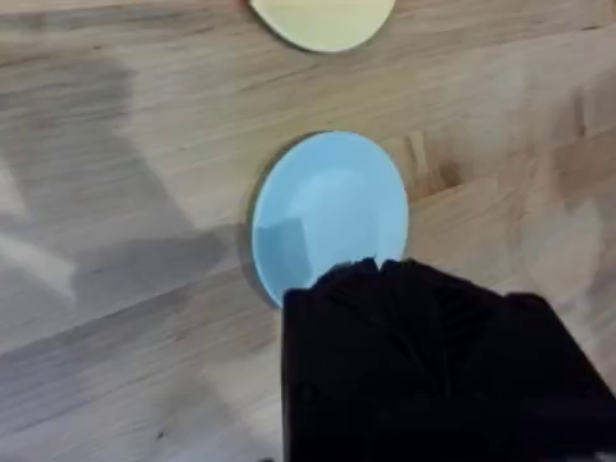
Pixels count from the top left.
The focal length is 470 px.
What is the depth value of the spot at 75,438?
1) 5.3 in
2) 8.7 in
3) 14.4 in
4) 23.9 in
2
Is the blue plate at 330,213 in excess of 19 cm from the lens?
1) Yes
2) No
1
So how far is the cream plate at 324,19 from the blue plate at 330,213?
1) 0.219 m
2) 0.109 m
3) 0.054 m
2
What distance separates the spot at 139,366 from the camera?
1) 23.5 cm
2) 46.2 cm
1
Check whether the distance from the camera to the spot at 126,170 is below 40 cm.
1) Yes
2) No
1
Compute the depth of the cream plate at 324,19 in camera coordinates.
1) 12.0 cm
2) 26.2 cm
2
